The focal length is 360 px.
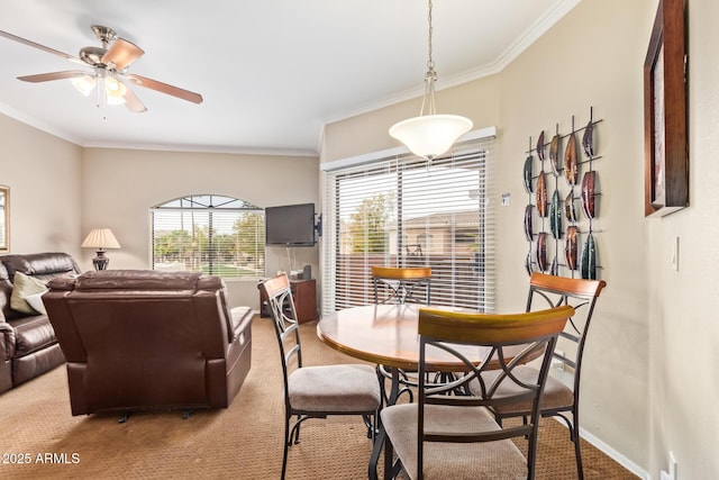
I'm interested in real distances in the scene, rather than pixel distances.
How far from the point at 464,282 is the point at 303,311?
2.49 m

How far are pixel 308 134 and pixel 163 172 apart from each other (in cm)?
247

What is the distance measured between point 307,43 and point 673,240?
2.60 metres

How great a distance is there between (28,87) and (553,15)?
4.63 m

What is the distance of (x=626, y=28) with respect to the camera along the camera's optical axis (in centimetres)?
187

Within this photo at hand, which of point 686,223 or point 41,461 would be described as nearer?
point 686,223

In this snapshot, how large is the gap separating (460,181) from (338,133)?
1.77 metres

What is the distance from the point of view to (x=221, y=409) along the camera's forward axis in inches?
98.4

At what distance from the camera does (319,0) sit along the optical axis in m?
2.25

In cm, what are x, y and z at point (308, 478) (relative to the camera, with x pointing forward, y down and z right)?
(180, 121, -26)

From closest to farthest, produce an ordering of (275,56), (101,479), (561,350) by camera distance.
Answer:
1. (101,479)
2. (561,350)
3. (275,56)

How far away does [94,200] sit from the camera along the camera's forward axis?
5375 millimetres

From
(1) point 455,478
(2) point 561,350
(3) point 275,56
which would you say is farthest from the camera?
(3) point 275,56

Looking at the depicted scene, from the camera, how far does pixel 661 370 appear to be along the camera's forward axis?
159cm

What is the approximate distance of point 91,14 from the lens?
232 centimetres

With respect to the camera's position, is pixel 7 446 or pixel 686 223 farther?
pixel 7 446

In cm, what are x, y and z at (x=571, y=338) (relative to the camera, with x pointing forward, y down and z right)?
(170, 47, 101)

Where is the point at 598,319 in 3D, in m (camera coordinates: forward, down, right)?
(2.04, 0.46, 1.38)

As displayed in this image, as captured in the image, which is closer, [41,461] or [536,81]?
[41,461]

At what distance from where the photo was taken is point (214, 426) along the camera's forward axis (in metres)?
2.29

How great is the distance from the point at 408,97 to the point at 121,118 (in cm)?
352

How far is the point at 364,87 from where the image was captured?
138 inches

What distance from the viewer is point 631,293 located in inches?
72.7
